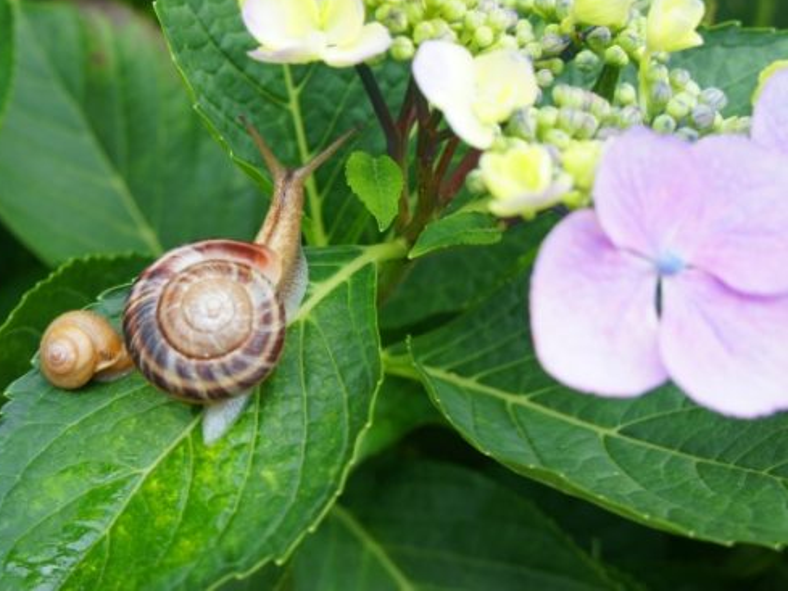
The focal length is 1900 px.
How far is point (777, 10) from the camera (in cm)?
46.3
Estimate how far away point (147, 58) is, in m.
0.443
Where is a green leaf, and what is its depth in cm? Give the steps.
Location: (107, 140)
Opposite edges: (23, 5), (178, 240)
Apparent size = sqrt((178 - 23)^2 + (240 - 5)^2) = 282 px
Actual size: about 6.5 cm
Depth = focal length * actual size / apparent size = 1900 * 6.5 / 282 = 43.8 cm
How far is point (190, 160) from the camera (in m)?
0.436
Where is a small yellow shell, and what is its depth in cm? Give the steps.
Location: (81, 350)
Opposite edges: (39, 355), (123, 345)
Apparent size = sqrt((123 - 39)^2 + (355 - 345)^2) = 85 px
Actual size: about 1.4 cm
Depth = focal length * actual size / apparent size = 1900 * 1.4 / 85 = 31.3 cm
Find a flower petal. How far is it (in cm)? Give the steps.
Location: (595, 311)
Opposite edges: (564, 219), (622, 395)
Apparent size = sqrt((622 - 564)^2 + (395 - 219)^2) = 185 px
Actual size: about 2.8 cm
Depth = focal length * actual size / apparent size = 1900 * 2.8 / 185 = 28.8 cm
